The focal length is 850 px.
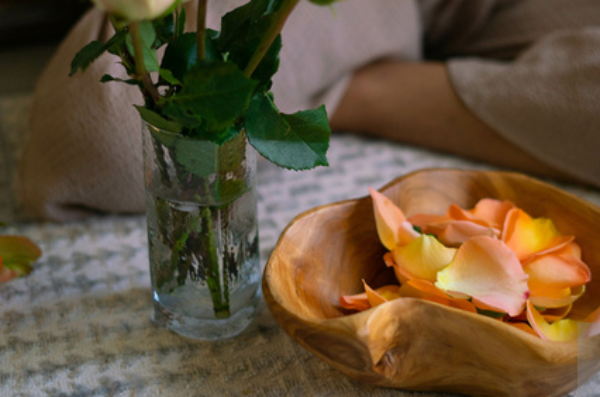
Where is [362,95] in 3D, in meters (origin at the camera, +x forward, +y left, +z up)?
(1.05, -0.08, 0.13)

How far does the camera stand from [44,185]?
2.94ft

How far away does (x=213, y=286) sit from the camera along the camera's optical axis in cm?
70

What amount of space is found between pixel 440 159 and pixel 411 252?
15.0 inches

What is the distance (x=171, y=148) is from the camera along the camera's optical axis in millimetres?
621

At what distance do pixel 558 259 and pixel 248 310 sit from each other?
27 cm

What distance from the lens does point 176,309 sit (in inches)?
29.0

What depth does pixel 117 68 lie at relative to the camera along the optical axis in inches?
34.4

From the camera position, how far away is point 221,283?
27.6 inches

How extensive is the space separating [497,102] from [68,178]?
489 millimetres

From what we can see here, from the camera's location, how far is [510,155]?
1003mm

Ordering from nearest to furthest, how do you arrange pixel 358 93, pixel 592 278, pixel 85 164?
pixel 592 278
pixel 85 164
pixel 358 93

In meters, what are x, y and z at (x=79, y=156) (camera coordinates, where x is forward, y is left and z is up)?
(0.88, 0.22, 0.04)

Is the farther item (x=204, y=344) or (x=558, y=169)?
(x=558, y=169)

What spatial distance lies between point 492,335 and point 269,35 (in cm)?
25

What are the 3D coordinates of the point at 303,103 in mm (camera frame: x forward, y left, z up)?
(1007, -4, 113)

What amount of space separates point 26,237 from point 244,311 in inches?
9.9

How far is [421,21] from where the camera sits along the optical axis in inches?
46.1

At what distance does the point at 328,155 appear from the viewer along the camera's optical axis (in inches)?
40.5

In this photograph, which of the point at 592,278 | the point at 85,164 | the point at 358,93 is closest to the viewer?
the point at 592,278

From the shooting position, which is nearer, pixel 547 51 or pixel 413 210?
pixel 413 210

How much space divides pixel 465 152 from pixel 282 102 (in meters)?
0.23
